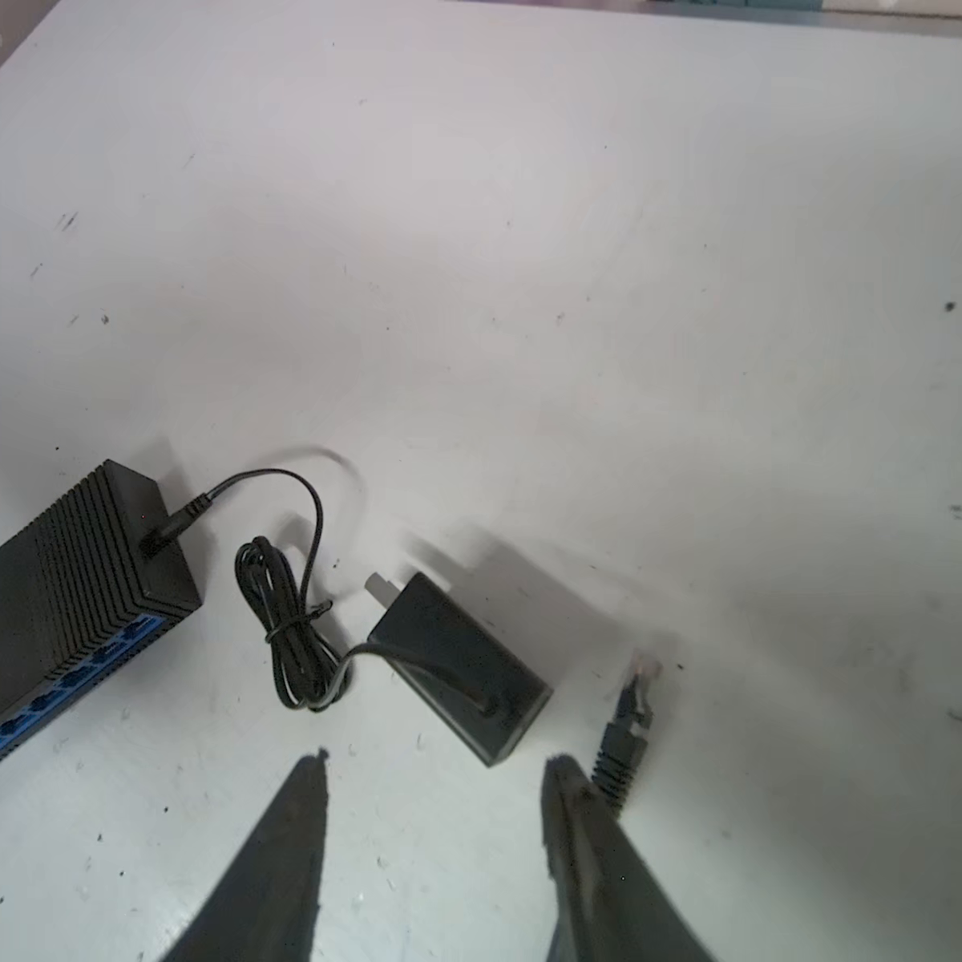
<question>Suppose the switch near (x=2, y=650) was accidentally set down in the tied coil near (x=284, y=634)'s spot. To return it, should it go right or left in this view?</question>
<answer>Left</answer>
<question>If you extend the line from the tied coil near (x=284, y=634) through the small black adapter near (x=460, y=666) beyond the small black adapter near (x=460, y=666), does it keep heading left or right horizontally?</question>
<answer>Right</answer>
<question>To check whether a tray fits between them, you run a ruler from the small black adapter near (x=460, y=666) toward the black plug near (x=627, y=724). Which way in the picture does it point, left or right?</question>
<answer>Right</answer>
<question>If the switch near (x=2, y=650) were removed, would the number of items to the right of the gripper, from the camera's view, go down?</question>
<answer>No</answer>
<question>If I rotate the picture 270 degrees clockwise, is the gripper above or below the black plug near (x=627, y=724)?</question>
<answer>Below</answer>
